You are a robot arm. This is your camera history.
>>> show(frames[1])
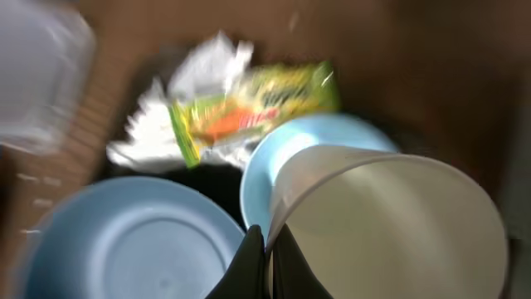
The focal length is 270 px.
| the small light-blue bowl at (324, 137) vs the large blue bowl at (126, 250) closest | small light-blue bowl |
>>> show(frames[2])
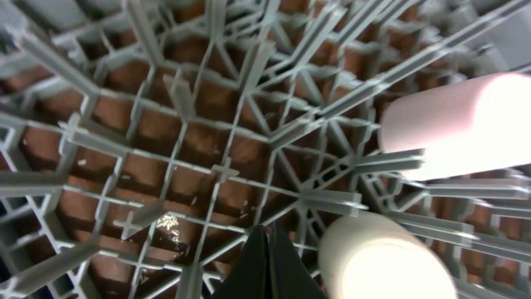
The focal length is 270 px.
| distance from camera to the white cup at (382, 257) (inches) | 5.3 |
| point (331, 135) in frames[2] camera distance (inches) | 9.3 |
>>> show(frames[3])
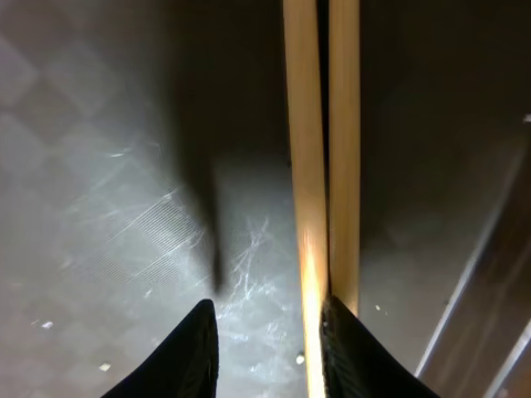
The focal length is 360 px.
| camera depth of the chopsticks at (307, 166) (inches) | 3.2 |
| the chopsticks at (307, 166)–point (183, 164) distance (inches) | 1.2 |
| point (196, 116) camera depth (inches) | 3.2 |
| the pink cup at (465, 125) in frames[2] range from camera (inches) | 6.5 |
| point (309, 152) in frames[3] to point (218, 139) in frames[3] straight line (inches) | 0.8 |
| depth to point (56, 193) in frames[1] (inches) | 10.3 |
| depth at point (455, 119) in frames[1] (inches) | 9.5 |
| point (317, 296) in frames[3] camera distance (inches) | 3.8 |
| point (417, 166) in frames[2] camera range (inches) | 6.3 |
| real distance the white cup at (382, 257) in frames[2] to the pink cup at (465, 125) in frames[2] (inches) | 3.9 |
